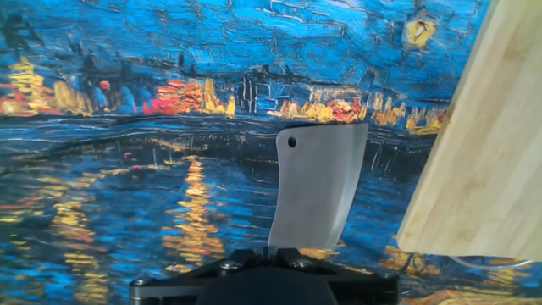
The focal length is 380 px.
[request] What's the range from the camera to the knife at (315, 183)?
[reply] 0.398 m
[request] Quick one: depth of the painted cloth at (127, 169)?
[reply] 0.391 m
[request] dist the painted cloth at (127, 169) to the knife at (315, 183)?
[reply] 0.193 m
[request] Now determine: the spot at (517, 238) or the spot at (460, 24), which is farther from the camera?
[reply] the spot at (517, 238)
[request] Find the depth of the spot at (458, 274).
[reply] 0.489 m
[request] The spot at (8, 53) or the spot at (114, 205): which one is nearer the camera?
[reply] the spot at (8, 53)
